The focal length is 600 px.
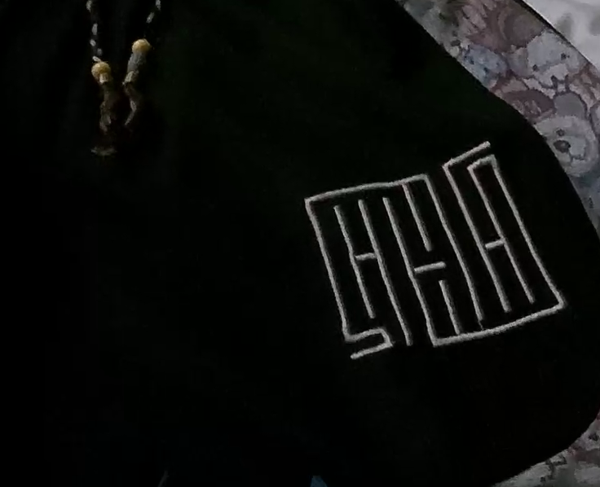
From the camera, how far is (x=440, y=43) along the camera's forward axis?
29.6 cm

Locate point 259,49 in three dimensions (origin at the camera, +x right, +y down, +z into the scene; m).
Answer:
(-0.020, -0.103, 0.309)

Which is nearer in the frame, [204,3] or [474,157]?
[474,157]

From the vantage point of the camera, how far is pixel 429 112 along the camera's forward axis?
0.269 metres

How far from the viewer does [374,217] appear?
0.793 feet

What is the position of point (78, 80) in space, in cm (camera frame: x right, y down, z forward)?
(-12.6, -9.9, 33.1)

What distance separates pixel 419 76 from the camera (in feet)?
0.932

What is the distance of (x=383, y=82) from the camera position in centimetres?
28.4

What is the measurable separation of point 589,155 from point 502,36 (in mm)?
81

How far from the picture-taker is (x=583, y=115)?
0.828ft

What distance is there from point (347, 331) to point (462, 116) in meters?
0.116

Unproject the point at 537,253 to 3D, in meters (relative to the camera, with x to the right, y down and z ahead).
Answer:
(0.091, 0.002, 0.220)

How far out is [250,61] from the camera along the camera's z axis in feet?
1.003

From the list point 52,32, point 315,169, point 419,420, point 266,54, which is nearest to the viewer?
point 419,420

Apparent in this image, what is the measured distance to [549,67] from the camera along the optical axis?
0.269 metres

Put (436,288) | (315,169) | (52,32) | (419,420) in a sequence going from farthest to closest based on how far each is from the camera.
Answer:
1. (52,32)
2. (315,169)
3. (436,288)
4. (419,420)

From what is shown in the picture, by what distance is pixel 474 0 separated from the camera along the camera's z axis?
295 millimetres

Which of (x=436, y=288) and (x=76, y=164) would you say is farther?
(x=76, y=164)

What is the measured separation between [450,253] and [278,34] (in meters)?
0.158

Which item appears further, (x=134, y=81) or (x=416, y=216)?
(x=134, y=81)

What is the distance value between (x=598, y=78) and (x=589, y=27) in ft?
0.170

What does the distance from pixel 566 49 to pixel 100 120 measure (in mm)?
237

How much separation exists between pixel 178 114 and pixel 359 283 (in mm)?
134
